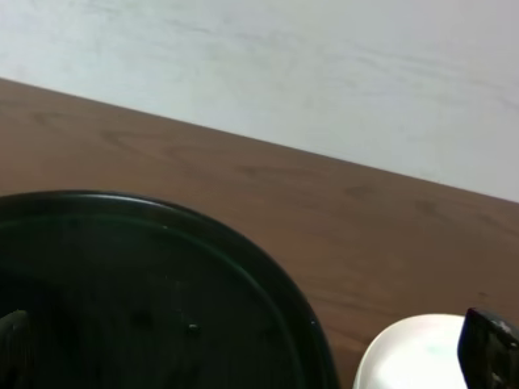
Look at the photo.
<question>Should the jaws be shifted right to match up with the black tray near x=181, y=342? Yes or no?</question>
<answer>No.</answer>
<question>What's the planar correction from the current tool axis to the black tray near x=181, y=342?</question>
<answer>0.043 m left / 0.156 m down.</answer>
